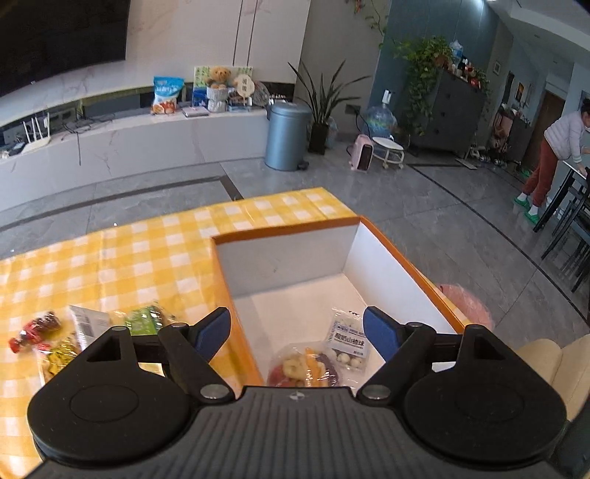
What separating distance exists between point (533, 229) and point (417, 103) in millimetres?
1598

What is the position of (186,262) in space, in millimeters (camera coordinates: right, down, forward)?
(-174, 28, 400)

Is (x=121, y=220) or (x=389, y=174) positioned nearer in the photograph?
(x=121, y=220)

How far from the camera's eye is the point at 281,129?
1.496m

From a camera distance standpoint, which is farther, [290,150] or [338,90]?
[338,90]

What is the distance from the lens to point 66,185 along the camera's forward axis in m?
1.126

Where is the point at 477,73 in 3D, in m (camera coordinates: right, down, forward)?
(2.082, -2.012, 2.255)

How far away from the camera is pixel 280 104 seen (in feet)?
4.860

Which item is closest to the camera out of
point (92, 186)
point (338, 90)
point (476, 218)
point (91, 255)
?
point (91, 255)

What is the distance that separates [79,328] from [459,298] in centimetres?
85.3

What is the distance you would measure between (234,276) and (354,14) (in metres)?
2.238

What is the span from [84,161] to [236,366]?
151.7cm

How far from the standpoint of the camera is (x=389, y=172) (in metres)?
1.960

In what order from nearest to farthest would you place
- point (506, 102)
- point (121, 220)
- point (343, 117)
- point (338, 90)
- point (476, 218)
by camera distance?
point (121, 220) → point (476, 218) → point (338, 90) → point (343, 117) → point (506, 102)

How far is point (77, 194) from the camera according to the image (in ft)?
3.741

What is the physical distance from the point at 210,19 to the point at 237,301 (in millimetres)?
1724

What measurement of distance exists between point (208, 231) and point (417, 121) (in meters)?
2.506

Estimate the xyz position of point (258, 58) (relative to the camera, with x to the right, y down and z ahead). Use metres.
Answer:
(-0.276, -1.239, 1.513)

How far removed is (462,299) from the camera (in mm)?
686

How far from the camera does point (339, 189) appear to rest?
1568mm

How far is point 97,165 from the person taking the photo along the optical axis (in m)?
1.187

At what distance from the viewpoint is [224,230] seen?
472 mm

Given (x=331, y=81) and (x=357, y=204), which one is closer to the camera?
(x=357, y=204)
